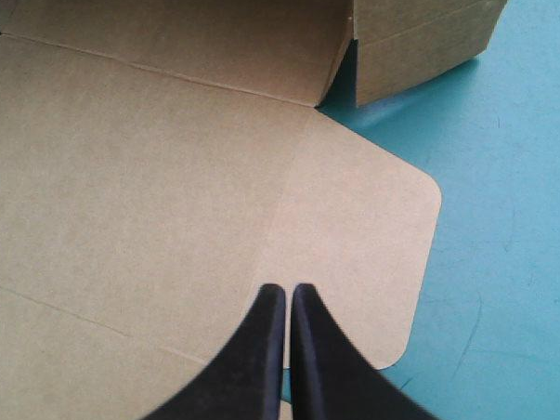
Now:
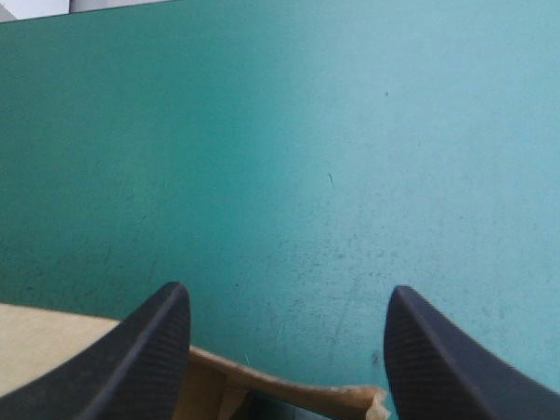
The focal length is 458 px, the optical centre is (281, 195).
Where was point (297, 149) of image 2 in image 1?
out of view
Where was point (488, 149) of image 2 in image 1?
out of view
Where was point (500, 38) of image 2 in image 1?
out of view
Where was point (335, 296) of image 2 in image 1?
out of view
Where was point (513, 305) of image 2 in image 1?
out of view
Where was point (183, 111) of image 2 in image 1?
out of view
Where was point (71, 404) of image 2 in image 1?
on the gripper
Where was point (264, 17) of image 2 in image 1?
out of view
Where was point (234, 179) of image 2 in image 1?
out of view
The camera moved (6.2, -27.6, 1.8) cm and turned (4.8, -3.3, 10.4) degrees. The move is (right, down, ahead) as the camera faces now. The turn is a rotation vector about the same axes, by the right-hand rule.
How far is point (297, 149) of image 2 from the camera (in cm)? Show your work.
Match in image 1: out of view, so can't triangulate
Depth ≈ 41.2 cm
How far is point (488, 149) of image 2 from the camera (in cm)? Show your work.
Match in image 1: out of view, so can't triangulate
Depth ≈ 36.9 cm
